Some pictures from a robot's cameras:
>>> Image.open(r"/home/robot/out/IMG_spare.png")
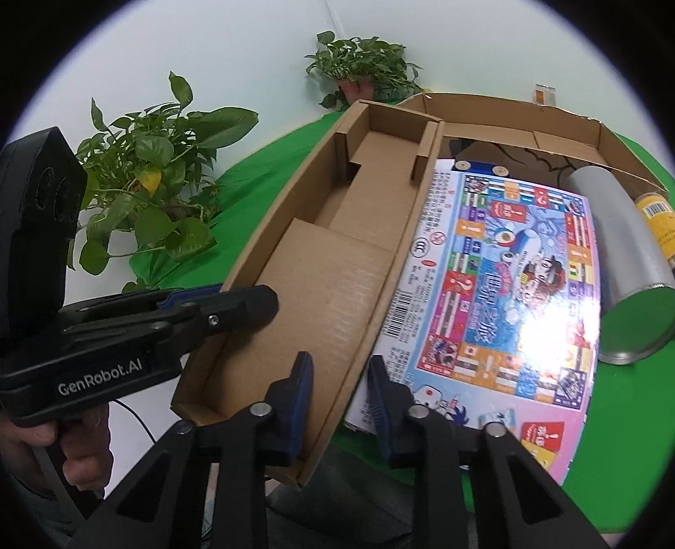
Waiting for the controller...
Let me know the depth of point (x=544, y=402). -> 8.9 centimetres from the camera.
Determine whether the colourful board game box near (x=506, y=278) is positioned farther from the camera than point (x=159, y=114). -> Nope.
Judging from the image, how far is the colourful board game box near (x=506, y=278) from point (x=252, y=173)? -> Somewhere around 55.8 centimetres.
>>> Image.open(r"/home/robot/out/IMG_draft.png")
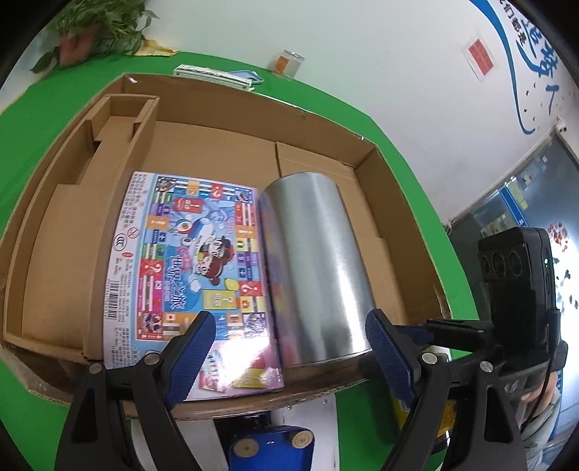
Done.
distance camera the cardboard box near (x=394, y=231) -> Estimated at 31.8 centimetres.
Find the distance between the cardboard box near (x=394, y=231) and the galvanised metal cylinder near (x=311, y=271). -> Estimated: 21.4 centimetres.
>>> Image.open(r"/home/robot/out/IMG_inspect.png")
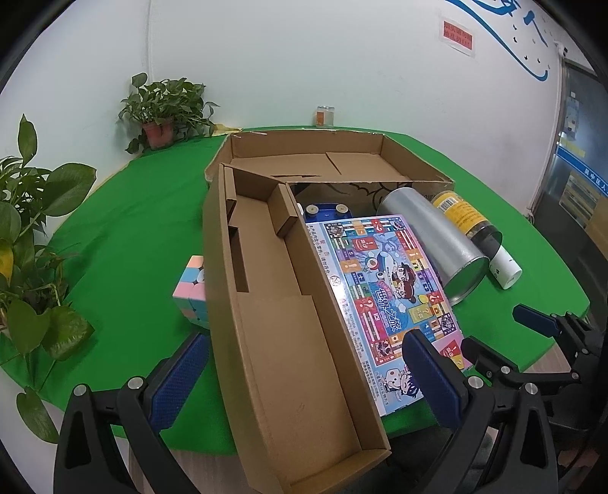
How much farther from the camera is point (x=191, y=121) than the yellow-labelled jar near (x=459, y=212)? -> 57.7 centimetres farther.
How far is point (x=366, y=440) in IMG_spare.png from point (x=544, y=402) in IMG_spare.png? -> Roughly 9.4 centimetres.
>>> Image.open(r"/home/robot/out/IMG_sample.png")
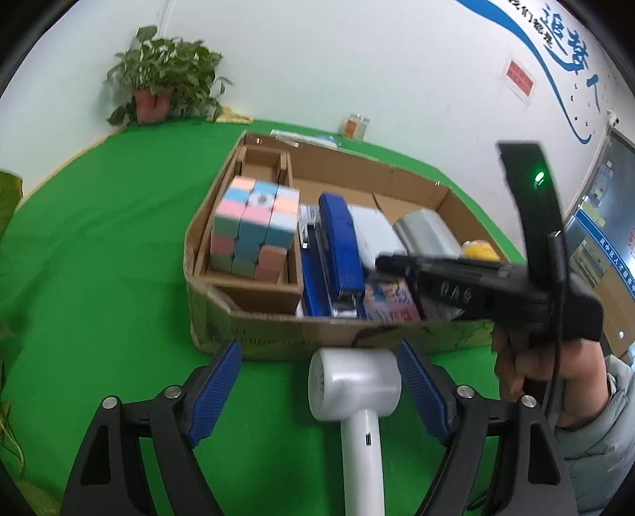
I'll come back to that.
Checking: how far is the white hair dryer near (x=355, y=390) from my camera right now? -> Approximately 14.6 centimetres.
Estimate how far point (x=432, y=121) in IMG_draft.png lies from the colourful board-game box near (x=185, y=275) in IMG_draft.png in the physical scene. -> About 138.4 centimetres apart.
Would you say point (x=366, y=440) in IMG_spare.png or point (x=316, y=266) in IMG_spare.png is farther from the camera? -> Point (x=316, y=266) in IMG_spare.png is further away.
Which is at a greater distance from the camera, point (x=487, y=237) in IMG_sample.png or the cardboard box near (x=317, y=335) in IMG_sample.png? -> Point (x=487, y=237) in IMG_sample.png lies farther out.
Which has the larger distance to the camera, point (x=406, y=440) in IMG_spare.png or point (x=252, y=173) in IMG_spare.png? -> Point (x=252, y=173) in IMG_spare.png lies farther out.
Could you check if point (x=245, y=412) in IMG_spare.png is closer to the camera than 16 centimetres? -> Yep.
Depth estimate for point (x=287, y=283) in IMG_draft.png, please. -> I'd estimate 17.1 centimetres.
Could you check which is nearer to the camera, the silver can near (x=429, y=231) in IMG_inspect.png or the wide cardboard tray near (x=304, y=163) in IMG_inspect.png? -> The silver can is closest.
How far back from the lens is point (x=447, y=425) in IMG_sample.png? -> Estimated at 6.0 centimetres.
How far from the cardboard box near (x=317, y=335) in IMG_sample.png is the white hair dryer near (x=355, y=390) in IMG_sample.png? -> Around 4.7 centimetres.
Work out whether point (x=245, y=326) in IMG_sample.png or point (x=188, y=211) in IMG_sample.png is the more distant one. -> Probably point (x=188, y=211) in IMG_sample.png.
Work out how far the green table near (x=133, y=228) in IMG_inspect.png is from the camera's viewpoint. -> 34.7 centimetres from the camera.
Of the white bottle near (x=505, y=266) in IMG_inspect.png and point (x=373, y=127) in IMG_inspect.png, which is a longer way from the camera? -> The more distant is point (x=373, y=127) in IMG_inspect.png.
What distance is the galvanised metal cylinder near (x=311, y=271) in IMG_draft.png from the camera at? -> The camera is 16.7 centimetres from the galvanised metal cylinder near (x=311, y=271) in IMG_draft.png.
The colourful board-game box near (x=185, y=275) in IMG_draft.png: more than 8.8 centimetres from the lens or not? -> Yep.
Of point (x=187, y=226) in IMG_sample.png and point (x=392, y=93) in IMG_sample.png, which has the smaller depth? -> Point (x=187, y=226) in IMG_sample.png, by the look of it.
